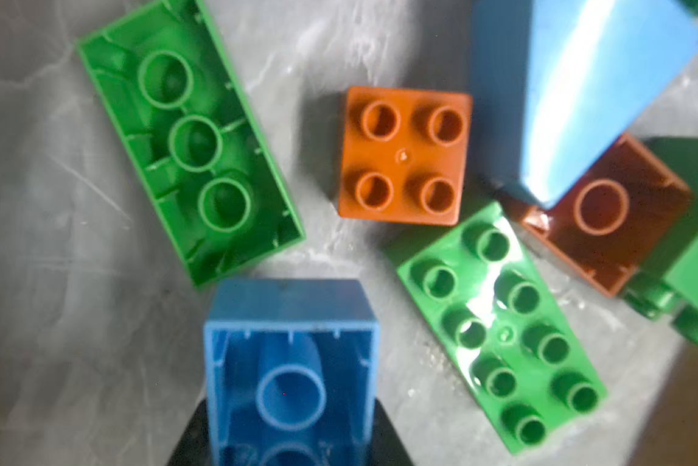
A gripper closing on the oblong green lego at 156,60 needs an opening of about 3.2 cm.
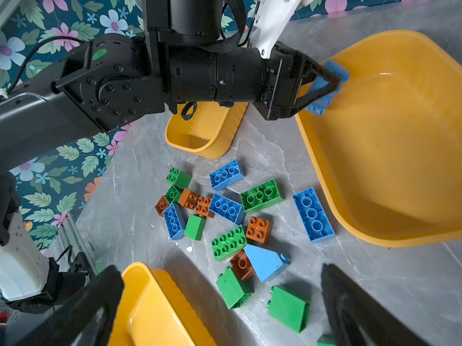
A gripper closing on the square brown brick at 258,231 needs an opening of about 3.4 cm.
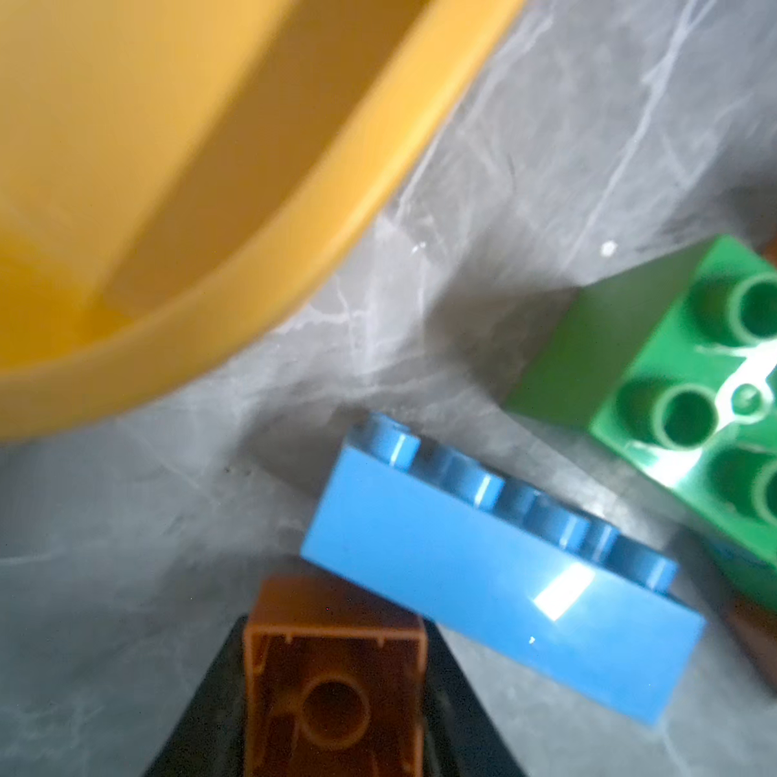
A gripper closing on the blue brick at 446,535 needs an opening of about 2.6 cm.
